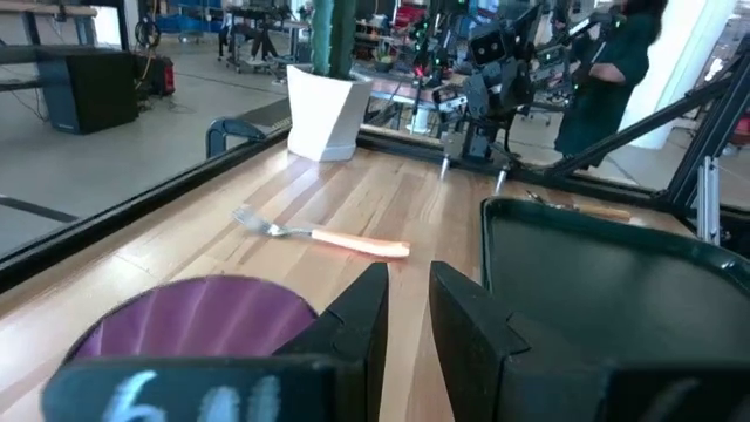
Input: how far ahead of the gripper tips is the fork at pixel (381, 247) along its axis
Use a full sentence.
Output: The gripper's remaining advance to be level with the fork at pixel (381, 247) is 11.2in.
Input: How much left-right adjustment before the fingers are lined up with the fork at pixel (381, 247)? Use a full sentence.
Output: The left/right gap between the gripper fingers and the fork at pixel (381, 247) measures 0.3in to the left.
